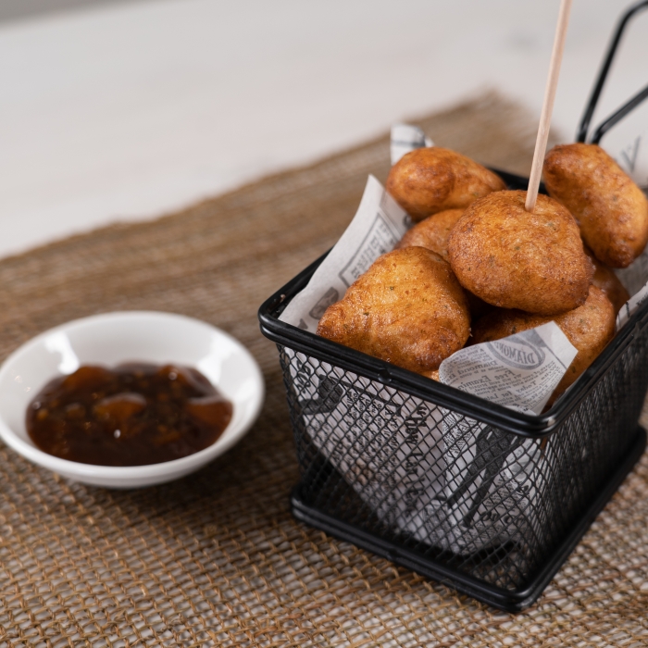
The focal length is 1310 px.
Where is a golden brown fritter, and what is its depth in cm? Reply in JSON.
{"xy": [403, 312], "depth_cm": 35.7}
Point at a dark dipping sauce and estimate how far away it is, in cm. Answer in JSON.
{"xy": [127, 415], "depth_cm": 42.9}
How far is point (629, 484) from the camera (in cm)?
43.1
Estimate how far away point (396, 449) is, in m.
0.368
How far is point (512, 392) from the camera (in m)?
0.352
